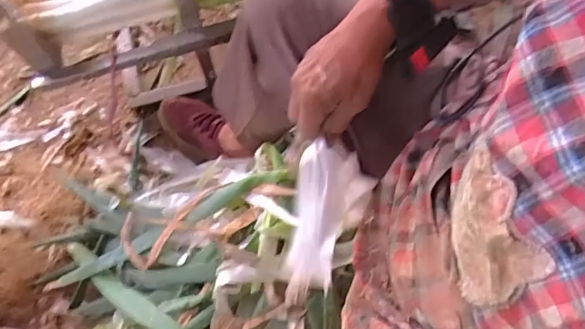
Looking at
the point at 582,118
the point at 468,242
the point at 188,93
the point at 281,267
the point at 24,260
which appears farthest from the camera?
the point at 188,93

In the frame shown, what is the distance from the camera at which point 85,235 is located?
2.527 feet

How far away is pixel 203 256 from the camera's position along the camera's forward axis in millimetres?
644

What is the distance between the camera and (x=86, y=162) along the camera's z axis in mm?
831

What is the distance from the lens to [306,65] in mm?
446

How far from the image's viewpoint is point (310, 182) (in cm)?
45.4

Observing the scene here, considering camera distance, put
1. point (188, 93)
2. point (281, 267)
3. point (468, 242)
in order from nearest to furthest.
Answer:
1. point (468, 242)
2. point (281, 267)
3. point (188, 93)

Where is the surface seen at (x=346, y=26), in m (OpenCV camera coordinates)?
(0.047, -0.119, 0.414)

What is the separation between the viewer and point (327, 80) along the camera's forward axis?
423 mm

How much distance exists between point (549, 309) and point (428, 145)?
0.713ft

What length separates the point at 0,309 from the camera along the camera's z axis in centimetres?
71.2

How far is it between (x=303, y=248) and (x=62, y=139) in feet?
1.889

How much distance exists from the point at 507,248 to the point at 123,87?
2.510 ft

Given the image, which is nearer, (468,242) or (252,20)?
(468,242)

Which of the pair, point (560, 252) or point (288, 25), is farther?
point (288, 25)

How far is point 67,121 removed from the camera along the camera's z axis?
34.16 inches

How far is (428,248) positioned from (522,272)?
126 millimetres

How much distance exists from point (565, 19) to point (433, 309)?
230 mm

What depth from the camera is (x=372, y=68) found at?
0.422 metres

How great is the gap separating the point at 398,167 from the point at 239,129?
0.305 m

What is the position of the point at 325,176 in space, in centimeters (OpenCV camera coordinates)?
(3.1, 1.2, 45.7)

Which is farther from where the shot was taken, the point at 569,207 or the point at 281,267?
the point at 281,267

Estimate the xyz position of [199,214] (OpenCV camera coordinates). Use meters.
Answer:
(-0.127, 0.068, 0.653)
